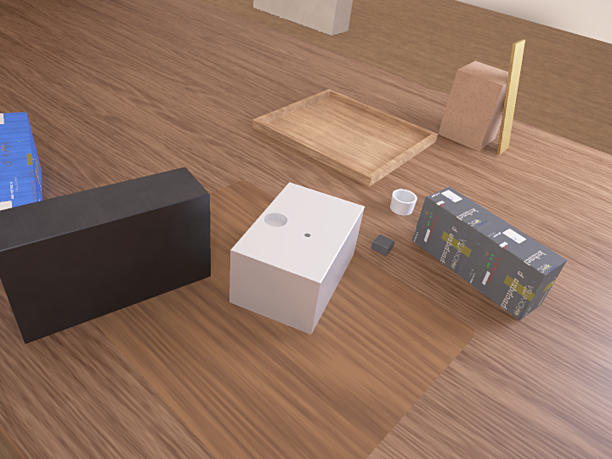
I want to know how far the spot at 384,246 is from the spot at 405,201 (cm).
12
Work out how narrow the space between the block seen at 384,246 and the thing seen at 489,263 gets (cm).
3
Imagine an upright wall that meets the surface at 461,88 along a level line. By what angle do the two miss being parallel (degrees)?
0
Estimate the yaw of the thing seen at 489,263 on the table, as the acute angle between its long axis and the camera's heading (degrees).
43
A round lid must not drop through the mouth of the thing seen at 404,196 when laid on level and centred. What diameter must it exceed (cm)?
3
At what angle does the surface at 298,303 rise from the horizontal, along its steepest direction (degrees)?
90
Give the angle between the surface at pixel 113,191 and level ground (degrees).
0
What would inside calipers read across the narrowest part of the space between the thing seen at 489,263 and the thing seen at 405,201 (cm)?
4
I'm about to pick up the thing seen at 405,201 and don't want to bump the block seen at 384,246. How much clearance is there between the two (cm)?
7
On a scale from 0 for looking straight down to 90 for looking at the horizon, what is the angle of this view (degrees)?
52
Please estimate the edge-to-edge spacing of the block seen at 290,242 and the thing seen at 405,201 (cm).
12
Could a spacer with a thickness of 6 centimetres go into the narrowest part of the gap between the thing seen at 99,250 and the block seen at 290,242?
no
